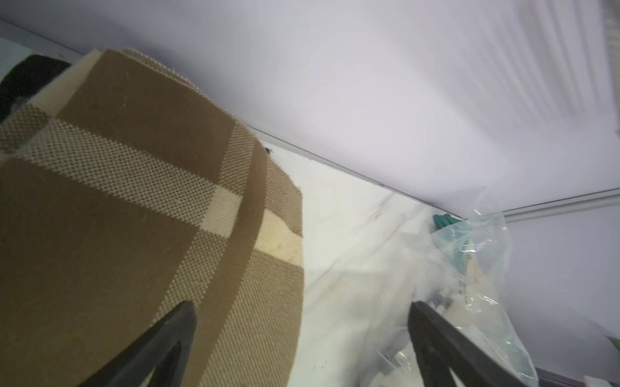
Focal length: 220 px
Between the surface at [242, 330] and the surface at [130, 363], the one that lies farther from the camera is the surface at [242, 330].
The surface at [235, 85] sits 11.0 inches from the camera.
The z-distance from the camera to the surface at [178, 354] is 3.2 inches.
